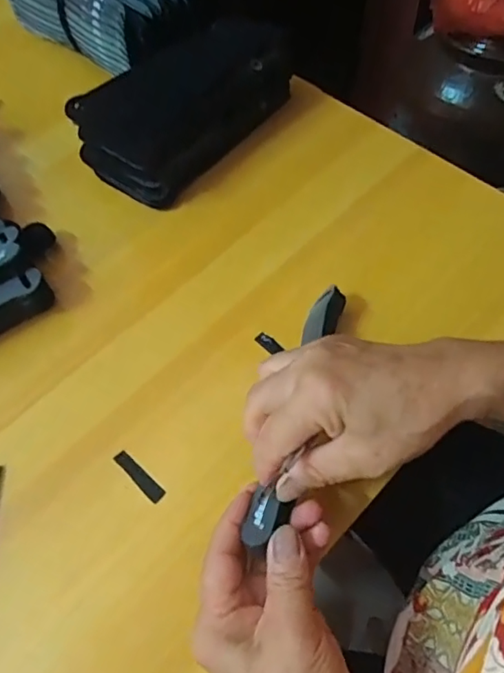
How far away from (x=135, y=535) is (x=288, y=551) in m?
0.119

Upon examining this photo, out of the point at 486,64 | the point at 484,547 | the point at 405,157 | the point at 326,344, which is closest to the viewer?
the point at 326,344

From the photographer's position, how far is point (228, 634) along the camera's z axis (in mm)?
256

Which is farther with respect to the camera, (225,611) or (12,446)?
(12,446)

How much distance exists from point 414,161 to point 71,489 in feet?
1.325

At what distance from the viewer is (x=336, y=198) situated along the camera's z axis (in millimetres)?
489

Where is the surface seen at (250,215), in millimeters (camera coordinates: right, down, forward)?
(-2, -111, 483)

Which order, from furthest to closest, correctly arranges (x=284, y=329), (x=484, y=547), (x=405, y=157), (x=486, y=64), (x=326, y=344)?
(x=486, y=64) → (x=405, y=157) → (x=284, y=329) → (x=484, y=547) → (x=326, y=344)

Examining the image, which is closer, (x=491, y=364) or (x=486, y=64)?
(x=491, y=364)

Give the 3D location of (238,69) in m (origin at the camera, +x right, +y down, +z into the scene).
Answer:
(-0.012, -0.244, 0.483)

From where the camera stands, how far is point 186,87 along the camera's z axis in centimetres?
47.4

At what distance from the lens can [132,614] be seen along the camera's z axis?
333mm

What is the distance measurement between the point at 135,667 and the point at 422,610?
18.0cm

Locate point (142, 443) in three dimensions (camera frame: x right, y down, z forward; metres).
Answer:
(-0.076, 0.075, 0.368)

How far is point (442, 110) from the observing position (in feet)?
3.004

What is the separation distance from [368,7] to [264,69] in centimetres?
52.7

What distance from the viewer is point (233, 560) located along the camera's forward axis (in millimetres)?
283

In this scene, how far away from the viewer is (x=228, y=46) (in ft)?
1.556

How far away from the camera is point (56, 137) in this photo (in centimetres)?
52.2

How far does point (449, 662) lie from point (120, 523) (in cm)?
21.0

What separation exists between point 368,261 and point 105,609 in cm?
33.2

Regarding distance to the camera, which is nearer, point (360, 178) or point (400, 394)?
point (400, 394)

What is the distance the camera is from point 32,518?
0.350 m
